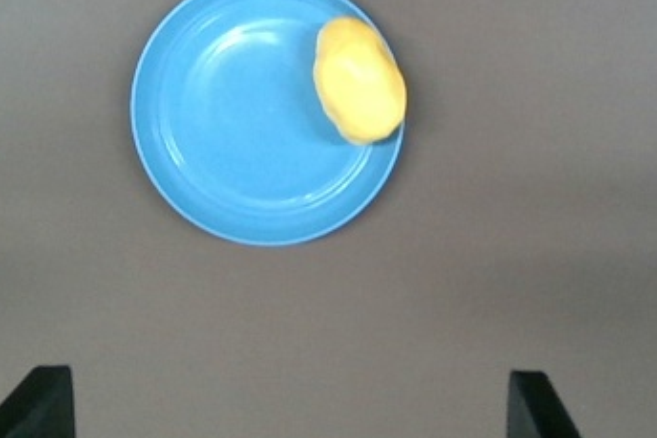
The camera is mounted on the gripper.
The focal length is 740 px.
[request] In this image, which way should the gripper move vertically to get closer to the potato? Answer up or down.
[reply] up
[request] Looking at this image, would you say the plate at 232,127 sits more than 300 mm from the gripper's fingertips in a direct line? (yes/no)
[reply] Yes.
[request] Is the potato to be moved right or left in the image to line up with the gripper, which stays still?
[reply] left
